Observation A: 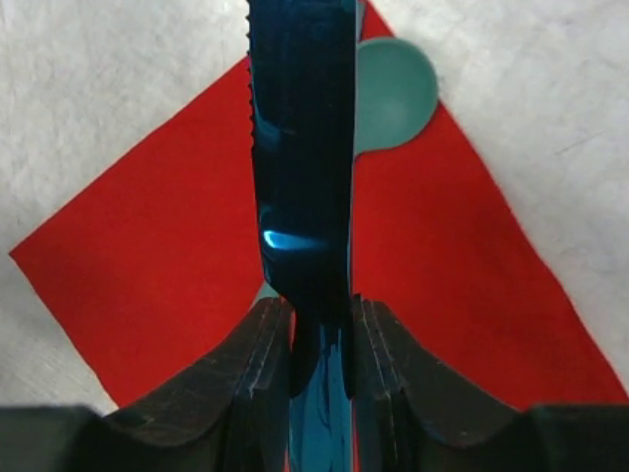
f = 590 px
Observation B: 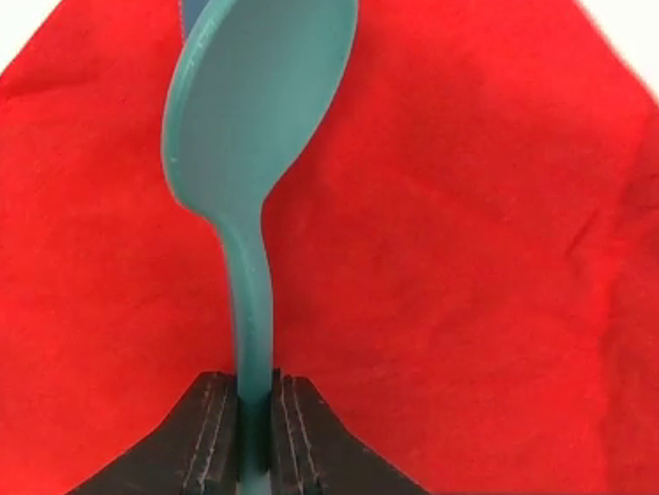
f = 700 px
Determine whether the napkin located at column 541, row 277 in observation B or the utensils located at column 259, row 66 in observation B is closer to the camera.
the utensils
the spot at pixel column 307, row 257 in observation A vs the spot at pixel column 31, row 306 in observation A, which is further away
the spot at pixel column 31, row 306 in observation A
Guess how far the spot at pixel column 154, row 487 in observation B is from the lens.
0.080 m
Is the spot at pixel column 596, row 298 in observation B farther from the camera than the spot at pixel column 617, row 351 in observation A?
no
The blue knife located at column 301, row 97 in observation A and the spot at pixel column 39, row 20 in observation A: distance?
0.204 m
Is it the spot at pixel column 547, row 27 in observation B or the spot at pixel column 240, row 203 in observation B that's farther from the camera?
the spot at pixel column 547, row 27 in observation B
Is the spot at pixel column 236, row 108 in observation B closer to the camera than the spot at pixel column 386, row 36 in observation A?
yes
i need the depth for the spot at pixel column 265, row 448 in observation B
0.133 m
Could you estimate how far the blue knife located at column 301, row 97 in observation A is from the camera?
0.107 m
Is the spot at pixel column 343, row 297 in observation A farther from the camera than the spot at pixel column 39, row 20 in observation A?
no
